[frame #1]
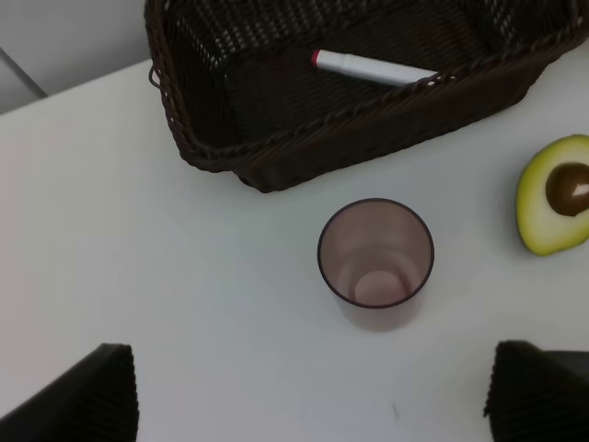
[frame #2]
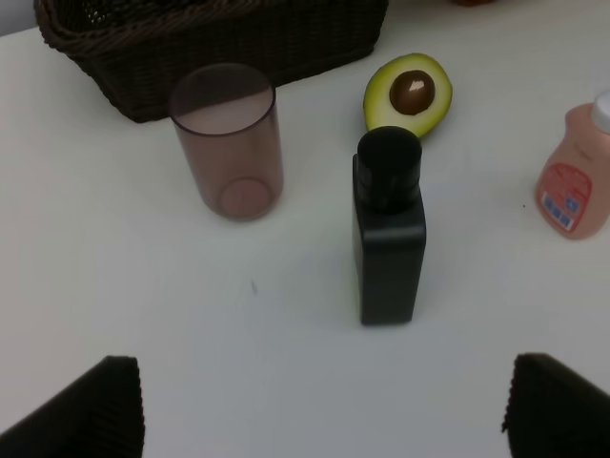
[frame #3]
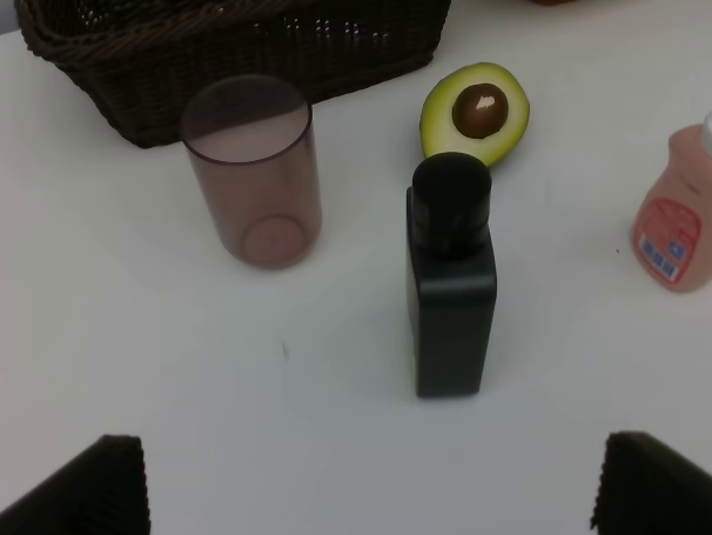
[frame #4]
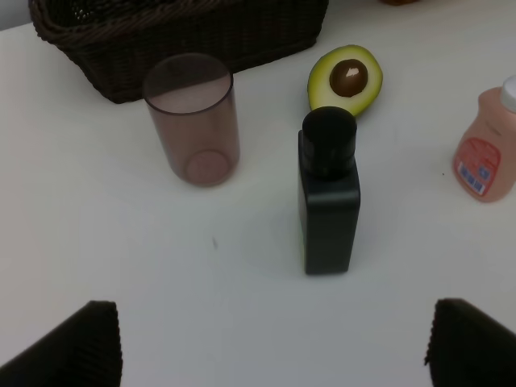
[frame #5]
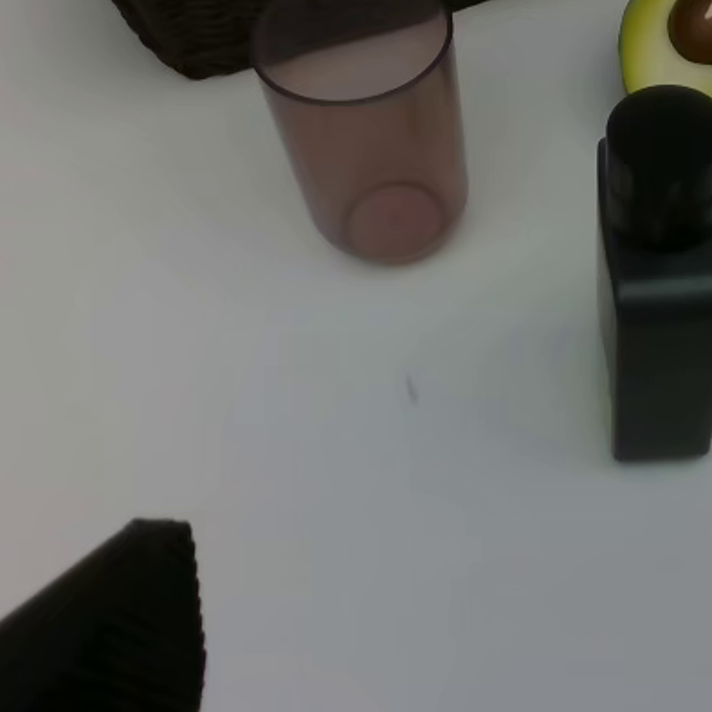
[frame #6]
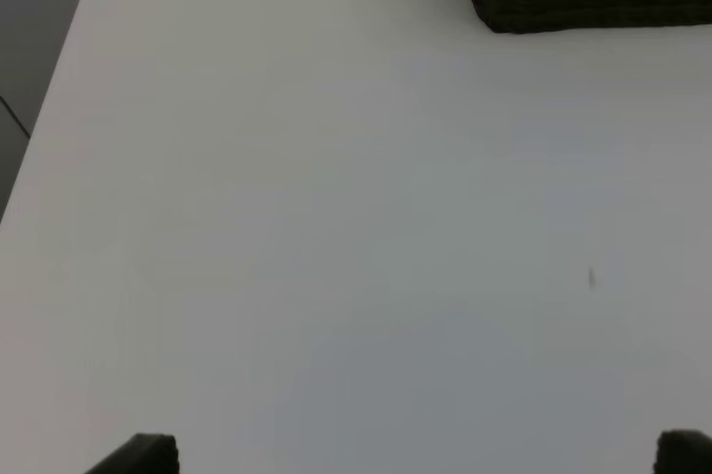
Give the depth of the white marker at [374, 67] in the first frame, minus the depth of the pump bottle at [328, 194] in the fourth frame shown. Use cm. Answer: 18.3 centimetres
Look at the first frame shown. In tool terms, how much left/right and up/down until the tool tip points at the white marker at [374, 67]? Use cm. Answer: 6.1 centimetres right, 1.1 centimetres up
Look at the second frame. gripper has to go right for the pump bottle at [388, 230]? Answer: yes
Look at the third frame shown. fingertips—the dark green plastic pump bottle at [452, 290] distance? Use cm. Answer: around 17.0 centimetres
